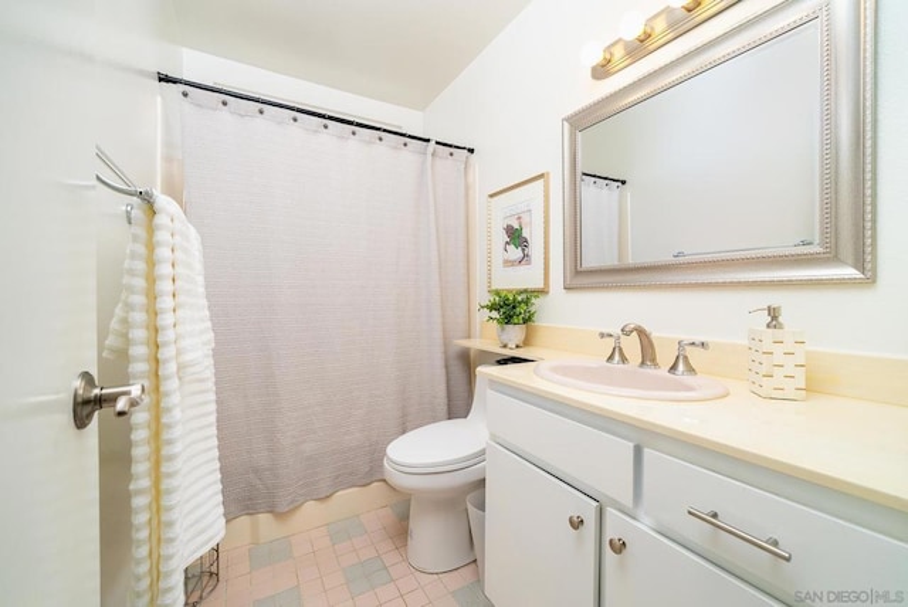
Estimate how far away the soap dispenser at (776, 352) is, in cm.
75.3
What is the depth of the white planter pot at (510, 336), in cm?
153.7
